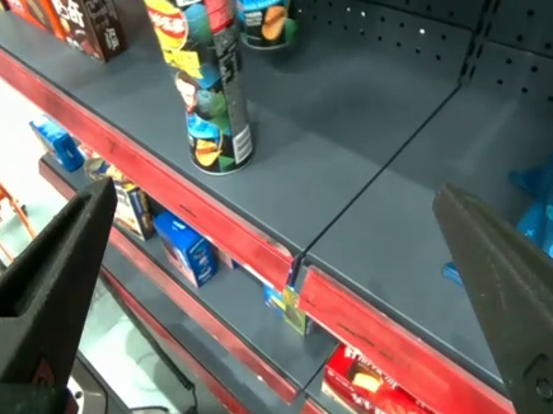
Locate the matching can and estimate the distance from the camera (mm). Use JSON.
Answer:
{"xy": [209, 85], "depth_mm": 321}

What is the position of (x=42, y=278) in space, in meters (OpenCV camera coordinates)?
(-0.048, 0.015, 0.083)

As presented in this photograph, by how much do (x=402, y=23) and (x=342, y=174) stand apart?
0.669 feet

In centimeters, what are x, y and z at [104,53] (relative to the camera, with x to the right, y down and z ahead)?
(-22.7, -20.2, 53.8)

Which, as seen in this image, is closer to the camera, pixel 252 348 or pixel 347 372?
pixel 347 372

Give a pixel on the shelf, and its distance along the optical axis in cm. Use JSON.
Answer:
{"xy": [352, 142], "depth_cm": 43.7}

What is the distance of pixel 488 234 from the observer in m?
0.100

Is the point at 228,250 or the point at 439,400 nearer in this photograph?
the point at 439,400

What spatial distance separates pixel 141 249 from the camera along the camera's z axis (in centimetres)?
86.1

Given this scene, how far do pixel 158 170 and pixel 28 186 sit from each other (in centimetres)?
171.5

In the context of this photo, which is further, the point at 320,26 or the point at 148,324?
the point at 148,324

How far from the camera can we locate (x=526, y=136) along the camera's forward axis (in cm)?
43.3

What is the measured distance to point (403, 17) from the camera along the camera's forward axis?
0.473 m

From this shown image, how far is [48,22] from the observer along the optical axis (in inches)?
22.96

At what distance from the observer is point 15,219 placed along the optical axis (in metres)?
1.671

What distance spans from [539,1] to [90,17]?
47.7 centimetres

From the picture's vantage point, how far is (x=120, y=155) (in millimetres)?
466

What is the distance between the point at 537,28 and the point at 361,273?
28.6 cm

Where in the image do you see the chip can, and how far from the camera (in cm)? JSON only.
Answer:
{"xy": [266, 10], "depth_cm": 42.1}

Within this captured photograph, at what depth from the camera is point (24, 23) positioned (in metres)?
0.631
